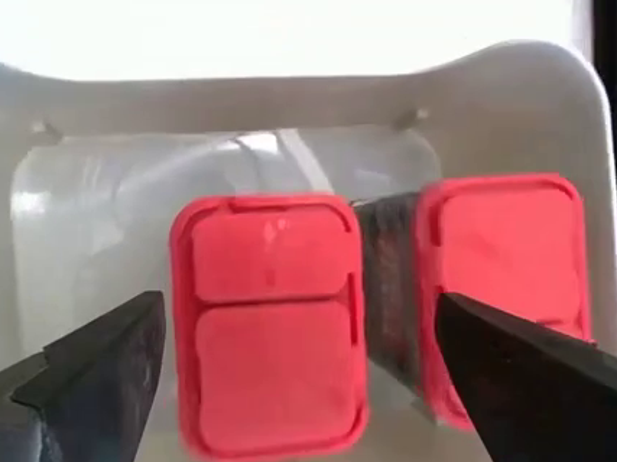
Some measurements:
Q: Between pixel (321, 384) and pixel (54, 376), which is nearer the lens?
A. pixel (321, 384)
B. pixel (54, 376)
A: B
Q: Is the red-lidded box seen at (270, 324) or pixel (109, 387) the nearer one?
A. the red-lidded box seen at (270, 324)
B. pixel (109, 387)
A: B
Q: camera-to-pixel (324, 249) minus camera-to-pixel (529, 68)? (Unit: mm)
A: -25 mm.
